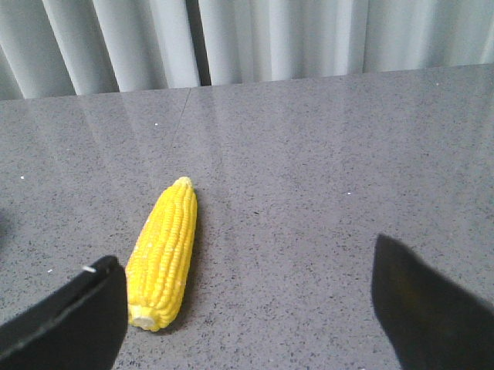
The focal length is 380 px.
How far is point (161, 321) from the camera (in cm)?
29.5
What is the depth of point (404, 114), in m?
0.556
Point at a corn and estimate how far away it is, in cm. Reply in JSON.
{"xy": [157, 269], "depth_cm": 30.2}
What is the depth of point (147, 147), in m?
0.548
